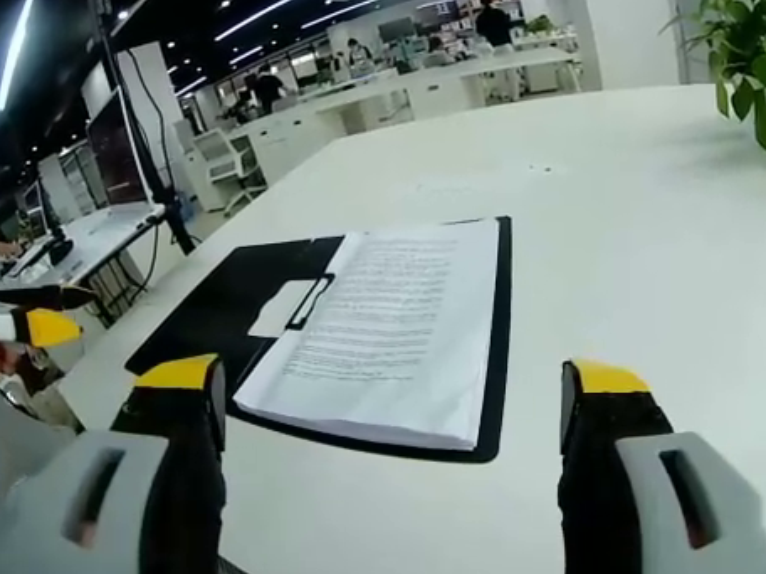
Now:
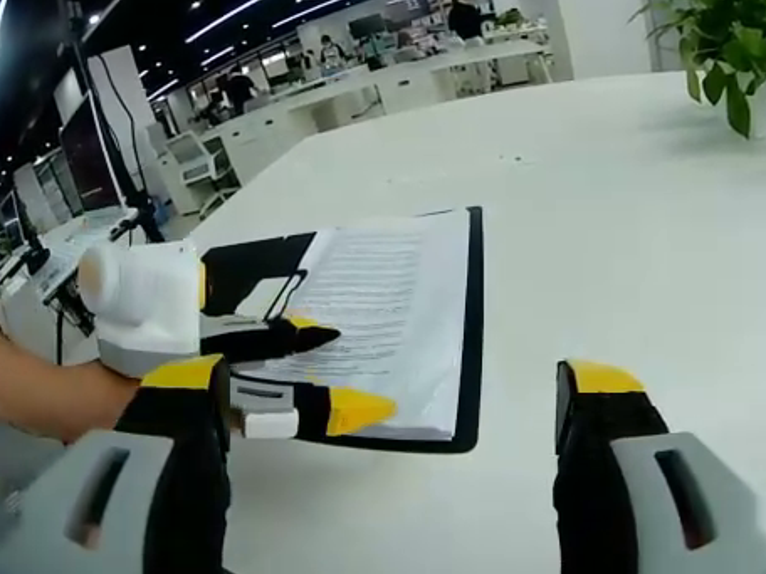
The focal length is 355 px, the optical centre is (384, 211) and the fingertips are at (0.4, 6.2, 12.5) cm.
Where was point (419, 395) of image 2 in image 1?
[442, 403]
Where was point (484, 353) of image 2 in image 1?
[509, 363]
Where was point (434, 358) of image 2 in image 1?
[459, 366]
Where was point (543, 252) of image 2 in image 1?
[569, 264]
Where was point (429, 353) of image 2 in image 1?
[454, 361]
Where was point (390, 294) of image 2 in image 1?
[417, 301]
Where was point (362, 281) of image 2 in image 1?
[389, 287]
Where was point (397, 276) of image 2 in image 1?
[424, 283]
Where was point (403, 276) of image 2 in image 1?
[431, 283]
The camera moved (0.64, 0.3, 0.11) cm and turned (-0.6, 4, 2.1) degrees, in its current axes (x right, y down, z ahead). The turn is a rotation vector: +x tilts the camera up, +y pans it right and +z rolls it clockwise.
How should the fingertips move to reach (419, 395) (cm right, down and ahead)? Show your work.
Same point in image 1: (442, 403)
Lens distortion: too large to triangulate
Depth by eye ~ 22.6 cm
Right of the camera ~ 2.5 cm
Down from the camera ~ 13.0 cm
Offset = (right, down, depth) - fingertips = (2.5, 13.0, 22.6) - (0.4, 6.2, 12.5) = (2.1, 6.8, 10.1) cm
Between the fingers? no
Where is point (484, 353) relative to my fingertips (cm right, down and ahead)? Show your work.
Same point in image 1: (509, 363)
Lens distortion: too large to triangulate
Depth by eye ~ 25.4 cm
Right of the camera ~ 7.8 cm
Down from the camera ~ 11.1 cm
Offset = (right, down, depth) - fingertips = (7.8, 11.1, 25.4) - (0.4, 6.2, 12.5) = (7.4, 4.9, 12.9) cm
Between the fingers? no
